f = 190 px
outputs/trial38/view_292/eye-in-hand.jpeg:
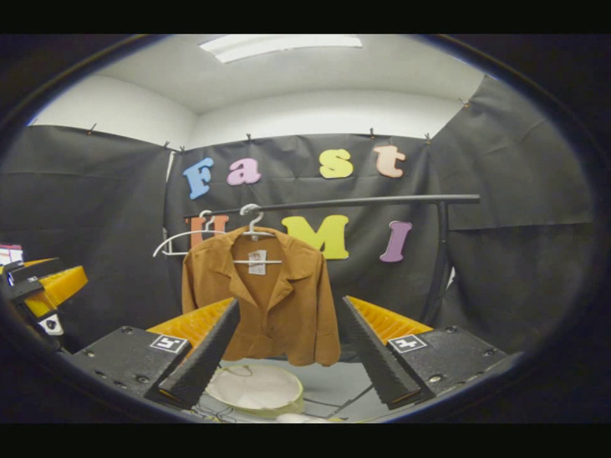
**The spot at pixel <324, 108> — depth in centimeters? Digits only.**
120.2

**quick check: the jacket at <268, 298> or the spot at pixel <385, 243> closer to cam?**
jacket at <268, 298>

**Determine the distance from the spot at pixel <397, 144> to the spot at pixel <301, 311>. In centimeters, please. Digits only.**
114.2

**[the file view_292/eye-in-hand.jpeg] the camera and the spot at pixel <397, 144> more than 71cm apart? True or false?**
true

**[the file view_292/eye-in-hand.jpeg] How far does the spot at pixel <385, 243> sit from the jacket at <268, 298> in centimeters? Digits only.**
70.6

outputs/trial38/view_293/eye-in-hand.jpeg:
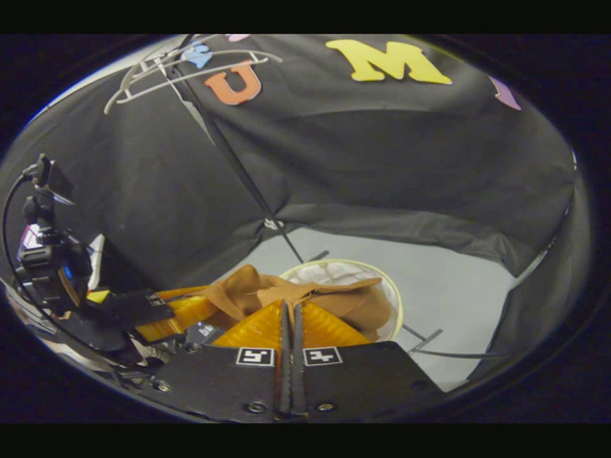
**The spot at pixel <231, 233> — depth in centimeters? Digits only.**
118.4

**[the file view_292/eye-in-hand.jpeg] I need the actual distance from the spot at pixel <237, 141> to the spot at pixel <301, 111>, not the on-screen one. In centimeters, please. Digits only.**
59.9

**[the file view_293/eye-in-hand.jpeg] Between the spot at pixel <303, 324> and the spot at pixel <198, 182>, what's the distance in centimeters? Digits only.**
96.4

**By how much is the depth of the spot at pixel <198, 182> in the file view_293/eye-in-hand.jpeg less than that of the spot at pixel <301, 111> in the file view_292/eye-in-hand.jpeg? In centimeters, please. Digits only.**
39.4

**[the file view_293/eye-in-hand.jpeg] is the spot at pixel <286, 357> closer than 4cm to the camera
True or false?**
false

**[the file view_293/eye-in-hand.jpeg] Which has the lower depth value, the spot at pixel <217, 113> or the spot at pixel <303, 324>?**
spot at pixel <303, 324>

